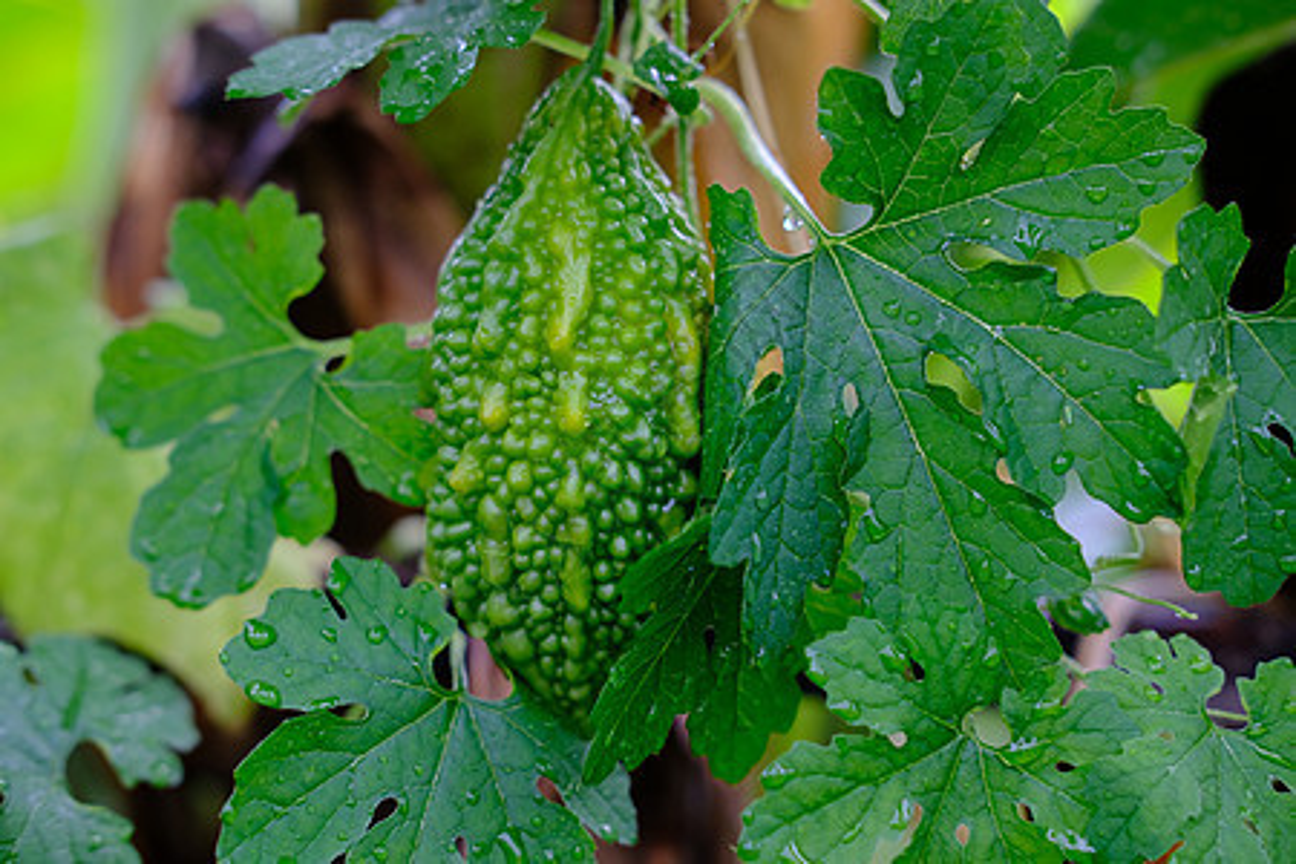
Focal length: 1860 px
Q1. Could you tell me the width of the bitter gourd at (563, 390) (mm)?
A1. 52

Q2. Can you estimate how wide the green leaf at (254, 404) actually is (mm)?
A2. 71

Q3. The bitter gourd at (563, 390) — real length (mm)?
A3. 121

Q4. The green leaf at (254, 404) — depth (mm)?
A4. 411

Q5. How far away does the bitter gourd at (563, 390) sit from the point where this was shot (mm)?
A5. 358

